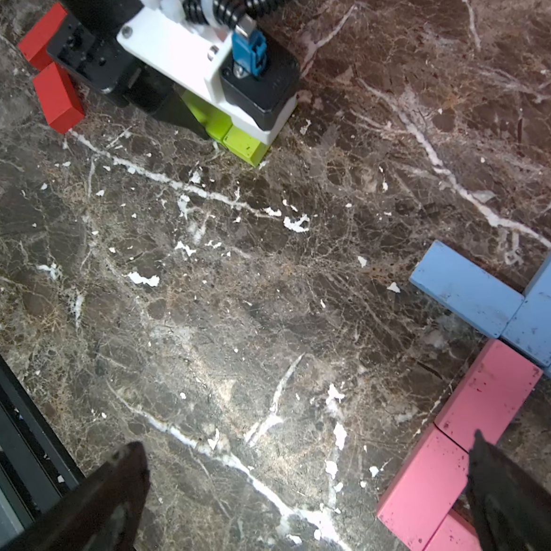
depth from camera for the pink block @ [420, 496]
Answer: Somewhere near 18.4 centimeters.
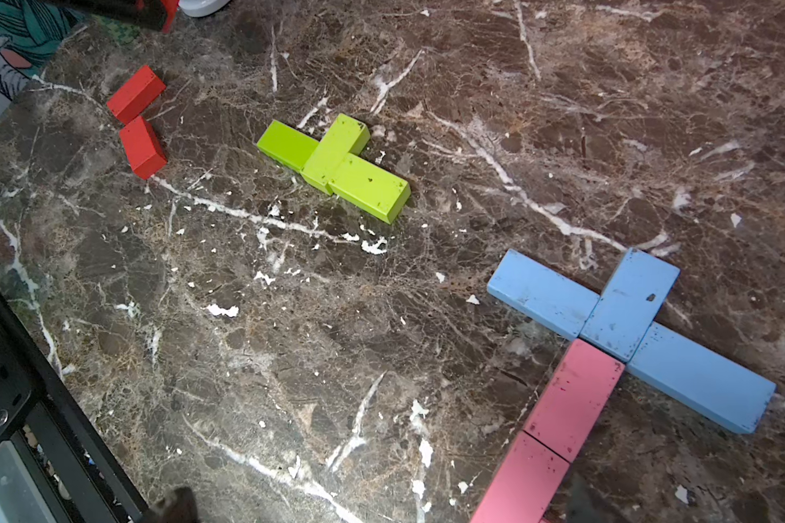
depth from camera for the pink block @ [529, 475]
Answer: Somewhere near 20.3 centimeters.
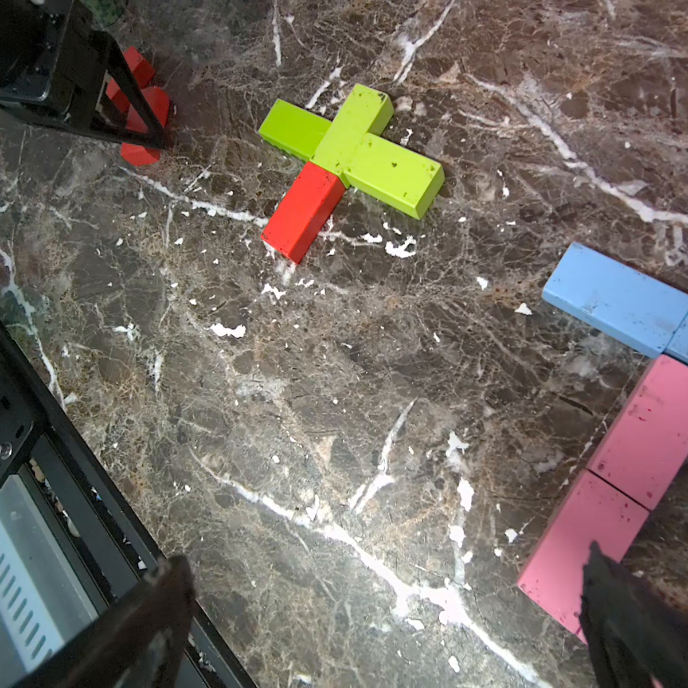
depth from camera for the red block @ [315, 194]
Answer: Somewhere near 26.1 centimeters.
